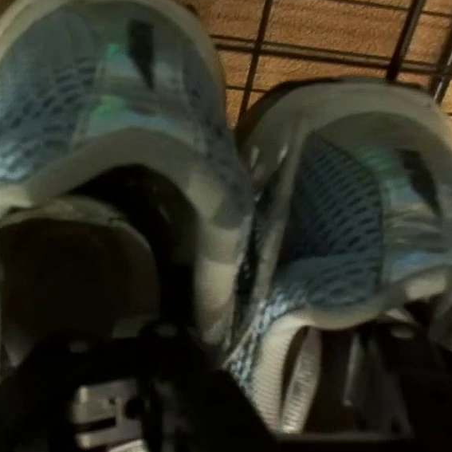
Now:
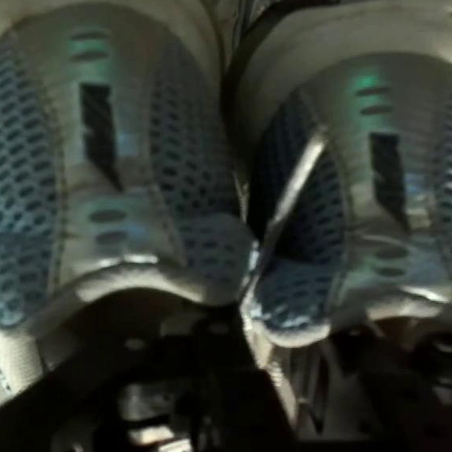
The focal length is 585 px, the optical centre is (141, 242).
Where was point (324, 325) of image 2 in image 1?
moved
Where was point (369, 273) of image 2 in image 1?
moved
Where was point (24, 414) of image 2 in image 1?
on the gripper
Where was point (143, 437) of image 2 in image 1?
moved
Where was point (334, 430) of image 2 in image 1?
on the gripper
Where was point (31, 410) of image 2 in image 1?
on the gripper
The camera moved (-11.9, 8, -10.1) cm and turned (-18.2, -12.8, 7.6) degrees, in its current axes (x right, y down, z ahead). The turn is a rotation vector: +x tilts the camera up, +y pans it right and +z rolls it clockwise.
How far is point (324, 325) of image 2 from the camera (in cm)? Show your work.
Match in image 1: it moved, so can't triangulate
Depth by eye ≈ 12.4 cm
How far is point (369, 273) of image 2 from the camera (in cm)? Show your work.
Match in image 1: it moved, so can't triangulate
Depth by eye ≈ 12.1 cm
